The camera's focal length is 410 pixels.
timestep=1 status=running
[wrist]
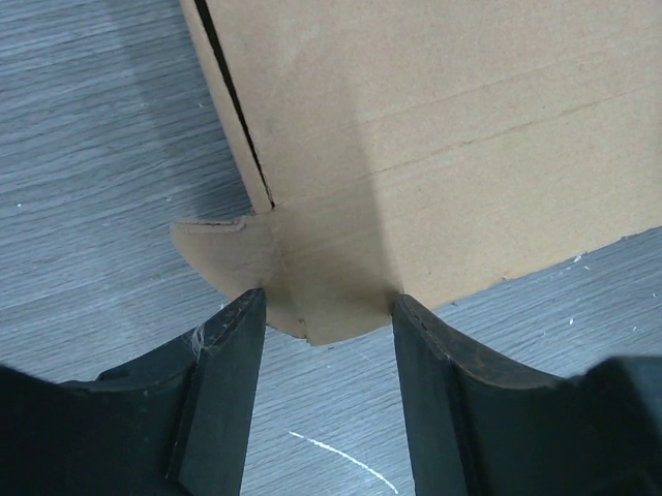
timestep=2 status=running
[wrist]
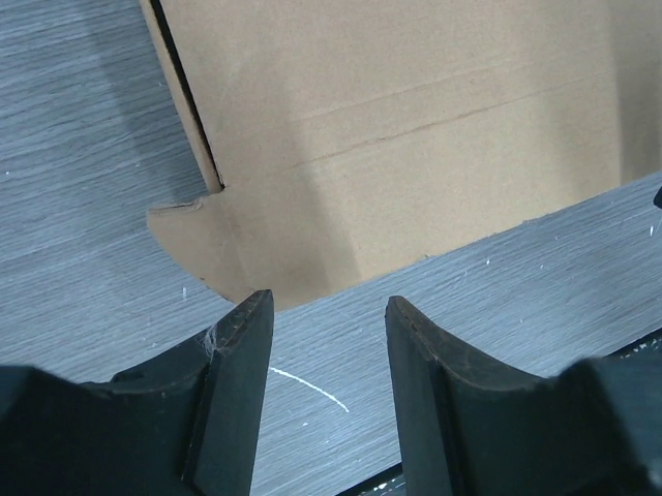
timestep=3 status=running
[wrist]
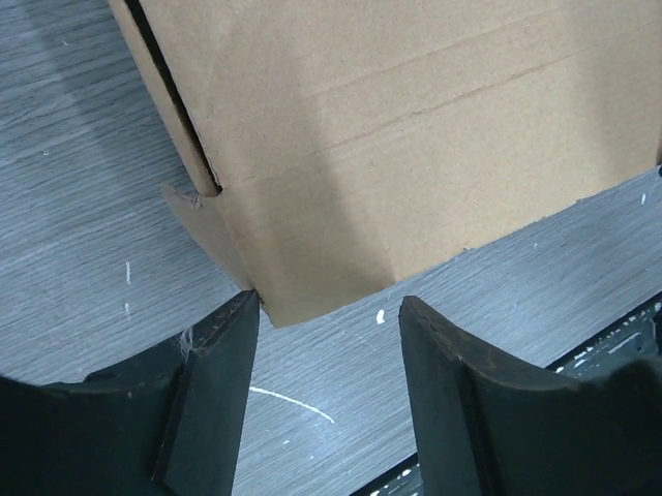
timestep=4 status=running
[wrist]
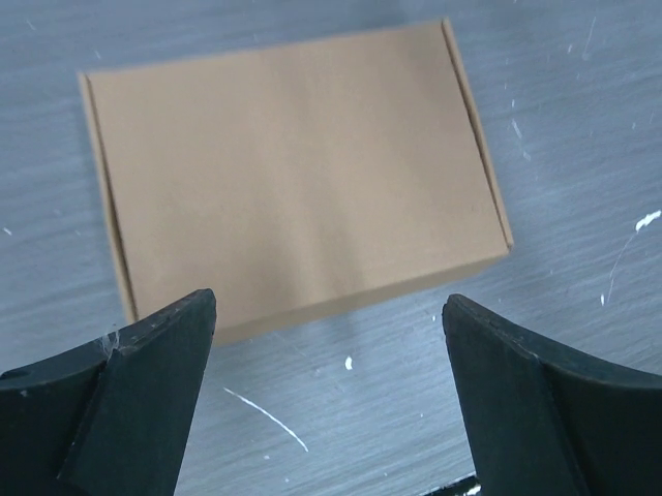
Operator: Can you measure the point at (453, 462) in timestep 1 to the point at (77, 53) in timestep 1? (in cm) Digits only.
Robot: 19.0
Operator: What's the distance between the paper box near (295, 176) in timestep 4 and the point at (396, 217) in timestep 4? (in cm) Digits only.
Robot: 7.4
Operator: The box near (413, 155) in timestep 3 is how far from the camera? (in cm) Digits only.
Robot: 13.5
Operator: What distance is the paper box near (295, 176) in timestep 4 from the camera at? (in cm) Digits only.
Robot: 27.0
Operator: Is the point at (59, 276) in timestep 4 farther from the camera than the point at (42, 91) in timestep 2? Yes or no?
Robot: Yes
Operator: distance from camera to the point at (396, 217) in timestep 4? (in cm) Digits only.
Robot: 27.6
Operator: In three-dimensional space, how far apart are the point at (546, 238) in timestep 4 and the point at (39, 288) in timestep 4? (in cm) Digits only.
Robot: 41.3
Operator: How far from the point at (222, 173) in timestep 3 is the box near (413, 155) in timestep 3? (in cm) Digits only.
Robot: 6.2
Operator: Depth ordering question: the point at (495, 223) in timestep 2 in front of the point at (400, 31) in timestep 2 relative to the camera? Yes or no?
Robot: No
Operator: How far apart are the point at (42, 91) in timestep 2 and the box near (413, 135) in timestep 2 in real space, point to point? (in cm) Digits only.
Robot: 17.5
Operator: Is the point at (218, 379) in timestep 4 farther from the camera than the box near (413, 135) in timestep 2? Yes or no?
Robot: Yes
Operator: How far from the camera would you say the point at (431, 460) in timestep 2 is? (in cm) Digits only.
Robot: 8.0
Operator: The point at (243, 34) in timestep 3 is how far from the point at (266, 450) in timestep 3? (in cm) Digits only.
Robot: 21.6
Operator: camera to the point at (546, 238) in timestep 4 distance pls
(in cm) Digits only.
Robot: 35.6
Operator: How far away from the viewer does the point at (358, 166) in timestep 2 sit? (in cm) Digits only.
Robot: 17.1
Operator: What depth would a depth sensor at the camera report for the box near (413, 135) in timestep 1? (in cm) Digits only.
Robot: 14.6
